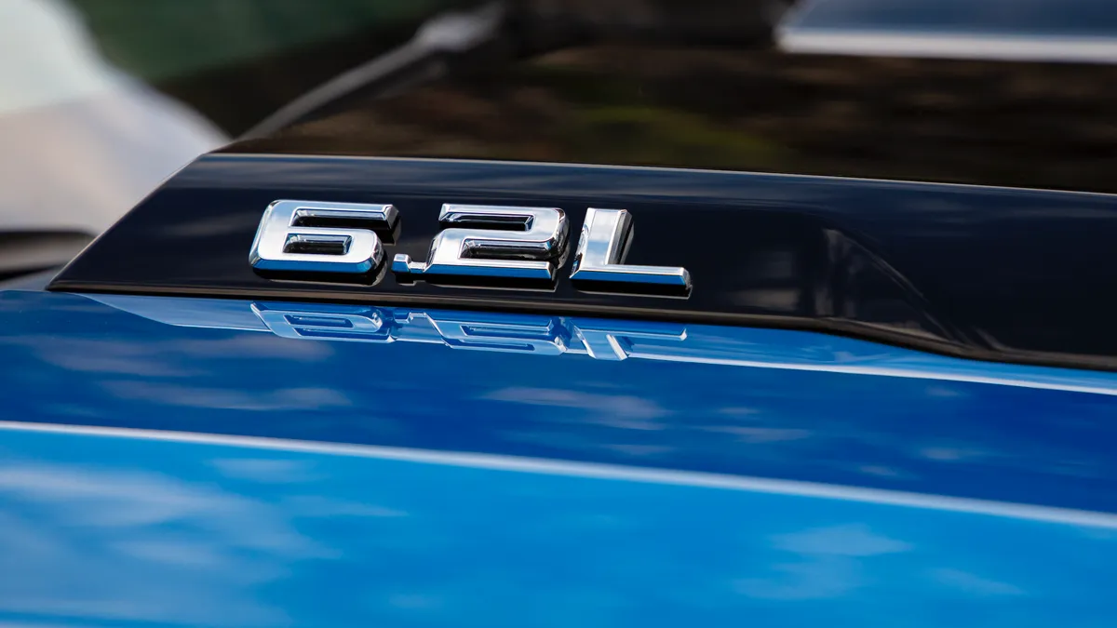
What is the distance between the camera and the 6.2l badge?
(1) 25.8cm
(2) 47.5cm
(3) 87.5cm
2
What's the camera's distance to the point at <352, 220>?
(1) 24.9cm
(2) 48.4cm
2
Distance from camera to the point at <95, 460>: does it exceed 30cm?
(1) No
(2) Yes
2
